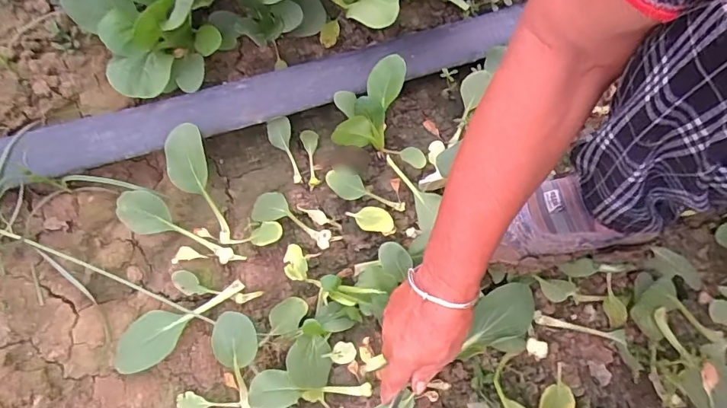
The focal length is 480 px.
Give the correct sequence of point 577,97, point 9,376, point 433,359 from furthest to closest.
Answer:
1. point 9,376
2. point 433,359
3. point 577,97

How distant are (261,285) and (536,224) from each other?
1.020 feet

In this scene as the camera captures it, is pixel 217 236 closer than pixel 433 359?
No

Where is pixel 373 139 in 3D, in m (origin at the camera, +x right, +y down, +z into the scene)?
(0.011, -0.076, 0.562)

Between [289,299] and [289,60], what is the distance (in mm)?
323

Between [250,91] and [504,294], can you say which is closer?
[504,294]

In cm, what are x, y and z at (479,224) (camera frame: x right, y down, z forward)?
(9.3, 1.7, 38.3)

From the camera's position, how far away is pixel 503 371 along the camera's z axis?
0.509 metres

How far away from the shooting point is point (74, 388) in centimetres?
50.0

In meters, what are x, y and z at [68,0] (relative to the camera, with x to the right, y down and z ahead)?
(-0.333, -0.230, 0.537)

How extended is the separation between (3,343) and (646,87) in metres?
0.634

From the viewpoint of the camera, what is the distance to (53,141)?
0.527m

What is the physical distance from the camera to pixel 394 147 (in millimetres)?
606

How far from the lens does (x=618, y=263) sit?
509 mm

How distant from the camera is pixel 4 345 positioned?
507mm

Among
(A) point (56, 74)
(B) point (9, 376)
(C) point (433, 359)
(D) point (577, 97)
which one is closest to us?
(D) point (577, 97)

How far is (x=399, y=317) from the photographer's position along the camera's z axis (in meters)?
0.433

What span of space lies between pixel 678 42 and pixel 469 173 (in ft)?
0.544

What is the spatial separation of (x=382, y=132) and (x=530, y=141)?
26.9 centimetres

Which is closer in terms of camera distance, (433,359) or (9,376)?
(433,359)

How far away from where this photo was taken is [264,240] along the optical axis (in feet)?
1.765

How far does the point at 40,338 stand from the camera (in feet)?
1.713

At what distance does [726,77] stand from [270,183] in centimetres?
47.1
